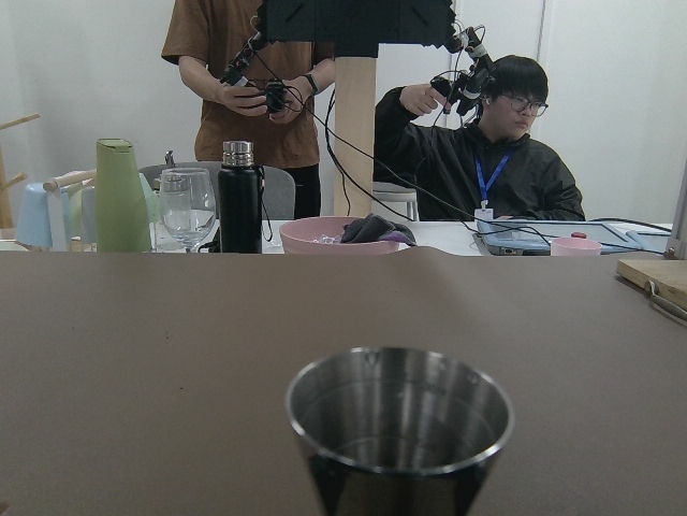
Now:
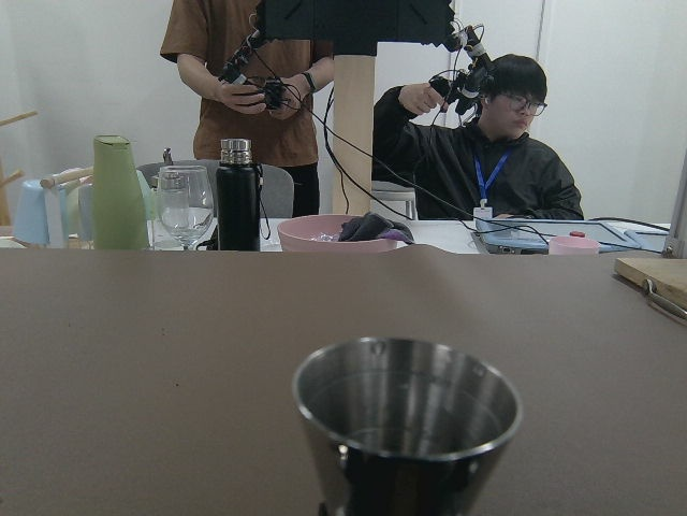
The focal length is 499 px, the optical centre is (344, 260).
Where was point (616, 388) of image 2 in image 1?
[618, 391]
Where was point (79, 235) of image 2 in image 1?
[82, 238]
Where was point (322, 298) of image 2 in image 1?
[324, 300]
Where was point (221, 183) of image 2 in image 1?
[223, 185]
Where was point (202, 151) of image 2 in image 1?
[203, 153]
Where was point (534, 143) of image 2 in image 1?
[535, 144]
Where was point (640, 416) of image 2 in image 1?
[642, 419]
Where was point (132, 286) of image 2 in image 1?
[135, 289]
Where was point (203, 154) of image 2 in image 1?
[204, 156]
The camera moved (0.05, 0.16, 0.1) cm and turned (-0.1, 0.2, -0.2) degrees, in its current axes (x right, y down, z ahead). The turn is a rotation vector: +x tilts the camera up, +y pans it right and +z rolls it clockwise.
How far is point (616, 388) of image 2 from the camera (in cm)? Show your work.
In image 1: (618, 391)
Lens distortion: small
Corrected for the turn = (618, 391) rotated by (0.1, -0.2, 0.2) degrees = (615, 391)
Disparity in y = 391 - 388 = 3 px, too small to triangulate
Estimated depth ≈ 33.1 cm
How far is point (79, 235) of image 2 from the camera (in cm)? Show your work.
In image 1: (82, 238)
Lens distortion: small
Corrected for the turn = (82, 238) rotated by (0.1, -0.2, 0.2) degrees = (80, 236)
Disparity in x = 80 - 79 = 1 px, too small to triangulate
Estimated depth ≈ 75.4 cm
